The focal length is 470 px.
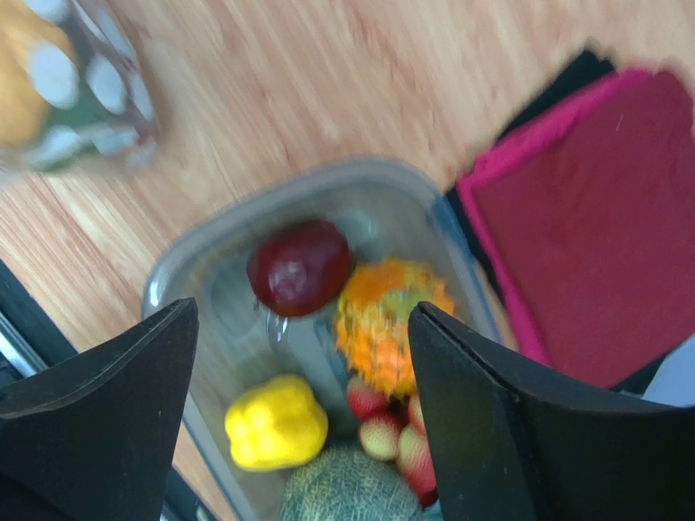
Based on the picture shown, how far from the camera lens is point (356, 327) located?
1.162 ft

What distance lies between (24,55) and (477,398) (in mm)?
262

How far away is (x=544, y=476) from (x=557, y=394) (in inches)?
0.59

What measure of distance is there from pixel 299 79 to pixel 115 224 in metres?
0.201

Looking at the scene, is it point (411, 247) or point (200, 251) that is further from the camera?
point (411, 247)

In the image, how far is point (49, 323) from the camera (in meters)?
0.384

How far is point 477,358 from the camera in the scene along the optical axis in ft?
0.321

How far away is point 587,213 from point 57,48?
42.7cm

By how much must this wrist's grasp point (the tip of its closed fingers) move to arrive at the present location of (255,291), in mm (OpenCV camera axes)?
(-57, 8, 211)

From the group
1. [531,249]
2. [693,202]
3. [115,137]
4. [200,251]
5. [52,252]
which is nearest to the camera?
[115,137]

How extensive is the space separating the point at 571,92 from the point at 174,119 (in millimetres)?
359

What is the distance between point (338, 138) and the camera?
0.416 meters

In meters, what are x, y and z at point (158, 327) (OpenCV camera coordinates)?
(-0.048, 0.017, 0.114)

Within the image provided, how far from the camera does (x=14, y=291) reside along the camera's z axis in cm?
37.3

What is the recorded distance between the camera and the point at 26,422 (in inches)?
2.24

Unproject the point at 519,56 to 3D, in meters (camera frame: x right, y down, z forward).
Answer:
(0.158, -0.189, 0.446)

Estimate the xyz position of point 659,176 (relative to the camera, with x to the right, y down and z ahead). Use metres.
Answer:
(0.285, -0.077, 0.455)

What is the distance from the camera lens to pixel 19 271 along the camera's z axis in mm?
366

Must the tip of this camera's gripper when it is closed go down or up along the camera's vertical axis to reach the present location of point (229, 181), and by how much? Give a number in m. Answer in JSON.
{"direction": "up", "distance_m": 0.085}

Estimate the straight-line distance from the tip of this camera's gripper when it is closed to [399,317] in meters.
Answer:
0.204

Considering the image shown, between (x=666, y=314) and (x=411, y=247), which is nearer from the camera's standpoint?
(x=411, y=247)

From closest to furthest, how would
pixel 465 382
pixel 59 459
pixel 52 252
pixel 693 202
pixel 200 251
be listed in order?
pixel 59 459 → pixel 465 382 → pixel 200 251 → pixel 52 252 → pixel 693 202

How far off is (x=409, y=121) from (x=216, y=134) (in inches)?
6.80

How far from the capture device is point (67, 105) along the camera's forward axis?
0.236 m

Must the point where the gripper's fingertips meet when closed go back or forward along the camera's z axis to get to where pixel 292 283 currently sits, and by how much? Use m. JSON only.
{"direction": "forward", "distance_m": 0.205}

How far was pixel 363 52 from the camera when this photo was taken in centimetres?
40.9
